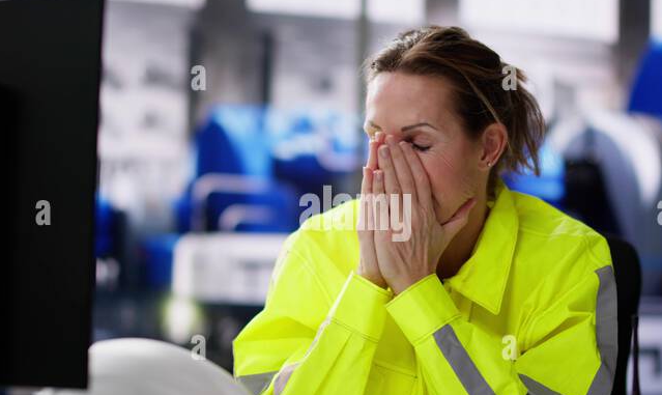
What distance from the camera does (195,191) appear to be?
4.15 metres

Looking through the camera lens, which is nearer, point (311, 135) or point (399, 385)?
point (399, 385)

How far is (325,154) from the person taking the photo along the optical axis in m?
4.17

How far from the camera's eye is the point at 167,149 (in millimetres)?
4193

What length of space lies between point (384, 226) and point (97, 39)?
2.61 feet

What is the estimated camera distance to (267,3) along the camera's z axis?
163 inches

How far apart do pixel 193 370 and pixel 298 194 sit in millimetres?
3242

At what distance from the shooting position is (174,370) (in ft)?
3.88

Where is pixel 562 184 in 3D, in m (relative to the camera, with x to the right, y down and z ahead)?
(0.88, -0.05, 4.14)

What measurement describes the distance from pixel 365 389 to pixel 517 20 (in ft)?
8.44

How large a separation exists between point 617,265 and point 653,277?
211 centimetres

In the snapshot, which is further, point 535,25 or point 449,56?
point 535,25

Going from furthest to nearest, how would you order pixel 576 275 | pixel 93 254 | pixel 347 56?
1. pixel 347 56
2. pixel 576 275
3. pixel 93 254

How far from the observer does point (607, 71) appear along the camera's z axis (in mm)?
4091

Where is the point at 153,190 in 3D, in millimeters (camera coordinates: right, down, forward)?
(-664, -26, 4130)

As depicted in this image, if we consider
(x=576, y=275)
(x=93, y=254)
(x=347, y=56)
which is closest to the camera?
(x=93, y=254)

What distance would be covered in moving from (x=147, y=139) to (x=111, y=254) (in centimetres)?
47

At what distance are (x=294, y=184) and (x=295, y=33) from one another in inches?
24.3

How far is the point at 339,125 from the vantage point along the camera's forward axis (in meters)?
4.08

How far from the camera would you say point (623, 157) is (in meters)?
4.07

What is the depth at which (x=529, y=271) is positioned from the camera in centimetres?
189

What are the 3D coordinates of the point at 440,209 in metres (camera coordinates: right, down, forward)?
(0.19, 0.02, 1.93)

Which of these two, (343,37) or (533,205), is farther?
(343,37)
